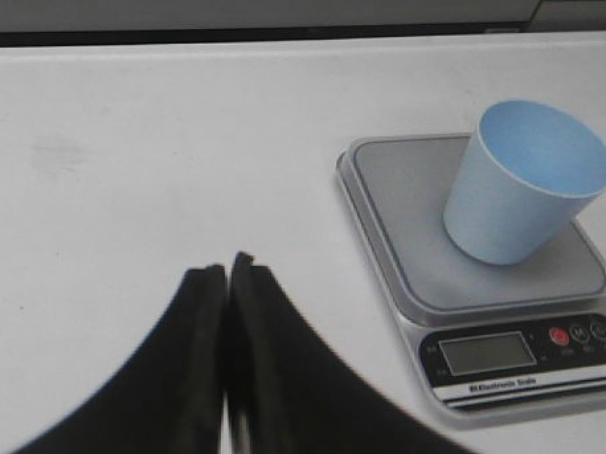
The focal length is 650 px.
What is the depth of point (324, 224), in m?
0.46
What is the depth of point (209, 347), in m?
0.09
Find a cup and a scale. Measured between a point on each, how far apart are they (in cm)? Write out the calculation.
Cup: at (535, 166), depth ≈ 40.7 cm
Scale: at (525, 340), depth ≈ 39.3 cm
Gap in the image plane ≈ 10.6 cm
Depth gap = 40.7 - 39.3 = 1.4 cm
Total distance = √(gap in the image plane² + depth gap²) = √(10.6² + 1.4²) = 10.7 cm
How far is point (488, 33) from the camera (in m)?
0.66
